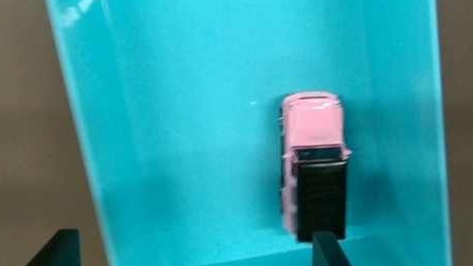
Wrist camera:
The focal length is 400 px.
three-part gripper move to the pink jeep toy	2.6 inches to the right, 0.4 inches up, 3.7 inches forward
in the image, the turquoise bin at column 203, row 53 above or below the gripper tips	above
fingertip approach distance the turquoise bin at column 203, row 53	6.2 inches
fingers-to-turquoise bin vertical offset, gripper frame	3.0 inches up
